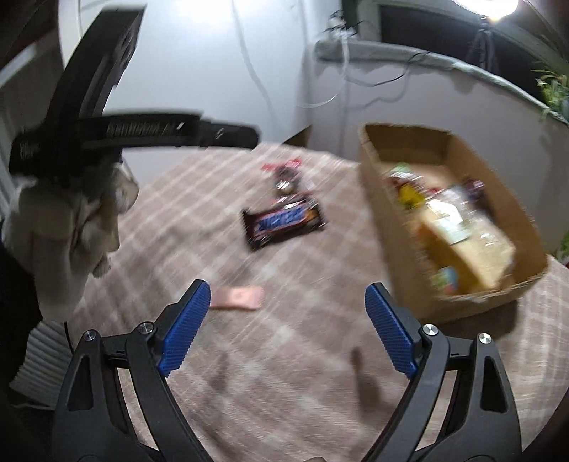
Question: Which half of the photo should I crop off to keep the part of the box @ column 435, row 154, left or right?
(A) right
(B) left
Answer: (B)

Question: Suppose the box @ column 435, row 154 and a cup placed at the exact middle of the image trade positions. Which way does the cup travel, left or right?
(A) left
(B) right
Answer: (B)

